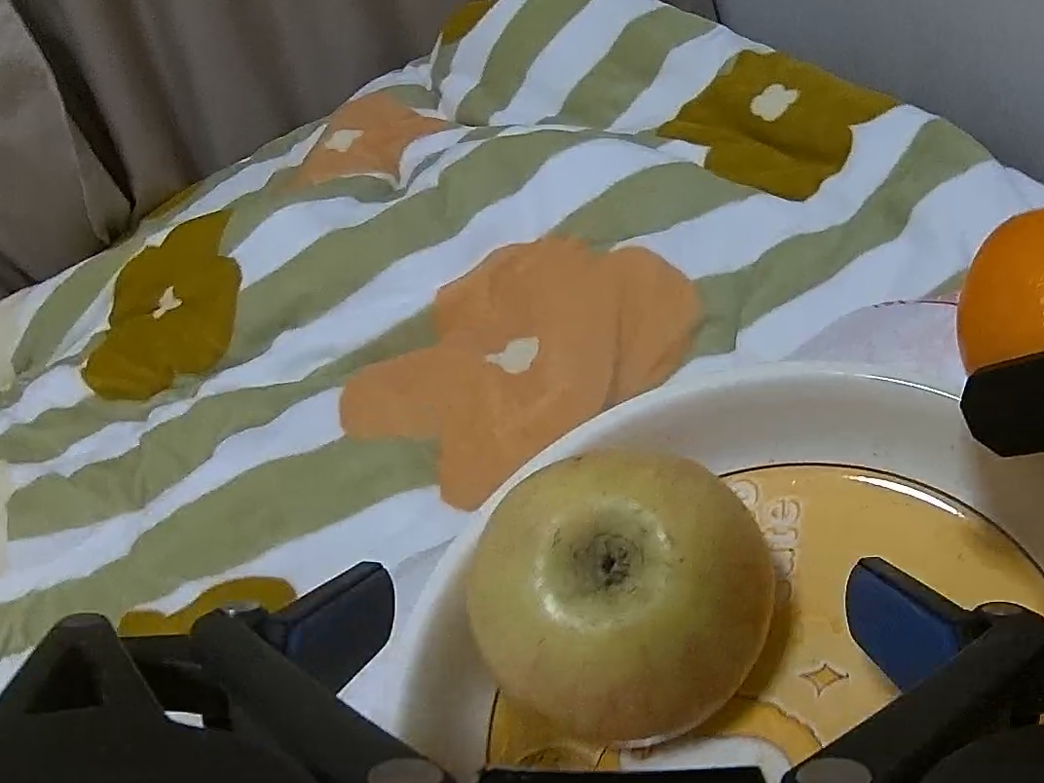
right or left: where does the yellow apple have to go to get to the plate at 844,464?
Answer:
right
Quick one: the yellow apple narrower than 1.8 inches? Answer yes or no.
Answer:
no
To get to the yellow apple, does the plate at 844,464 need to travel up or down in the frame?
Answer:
down
